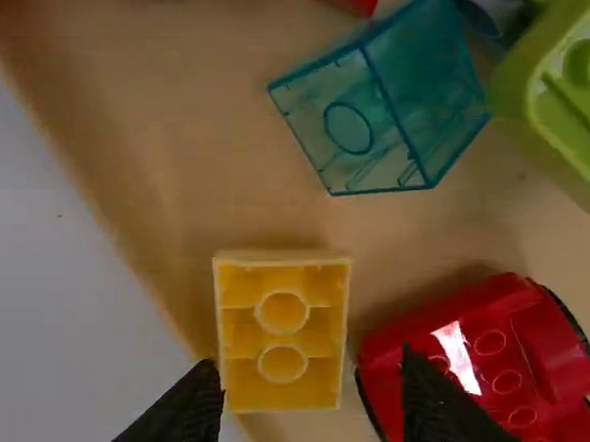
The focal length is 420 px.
If I'm looking through this camera, how far away is pixel (421,146), in mm? Roughly is fine.
Answer: 83 millimetres
quick q: pixel (388,431) farther from cam than pixel (533,5)?
Answer: Yes
Tell me the distance from the viewpoint to pixel (157,90). [mm] Roughly is fine.
Answer: 105 millimetres
